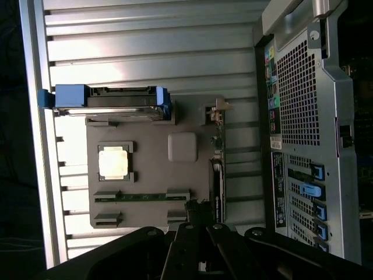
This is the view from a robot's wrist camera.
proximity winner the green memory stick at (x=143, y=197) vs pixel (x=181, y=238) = Pixel (x=181, y=238).
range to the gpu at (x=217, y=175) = 29 centimetres.
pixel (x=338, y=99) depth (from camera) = 20 centimetres.
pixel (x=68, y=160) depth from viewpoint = 37 centimetres.
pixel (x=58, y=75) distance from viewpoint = 36 centimetres.
